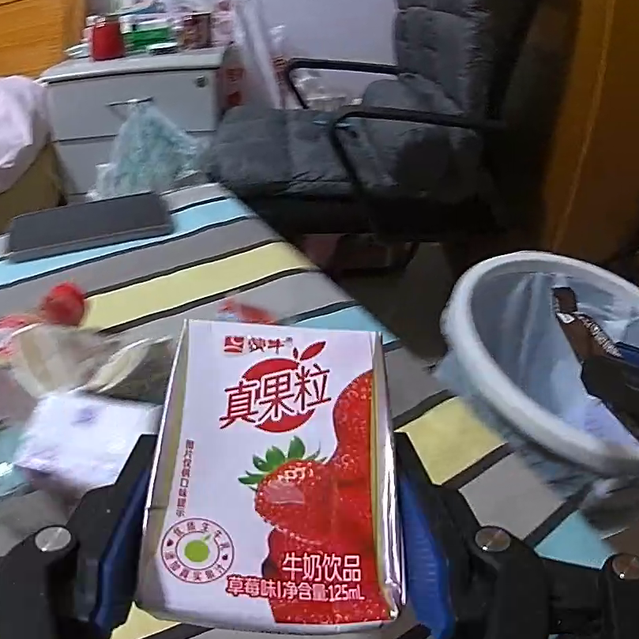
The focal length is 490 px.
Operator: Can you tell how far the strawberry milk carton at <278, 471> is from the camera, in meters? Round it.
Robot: approximately 0.09 m
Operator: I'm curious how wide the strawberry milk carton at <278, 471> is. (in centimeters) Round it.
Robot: approximately 5 cm
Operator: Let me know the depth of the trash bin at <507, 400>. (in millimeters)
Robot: approximately 271 mm
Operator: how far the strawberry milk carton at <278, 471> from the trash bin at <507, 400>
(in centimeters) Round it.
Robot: approximately 23 cm
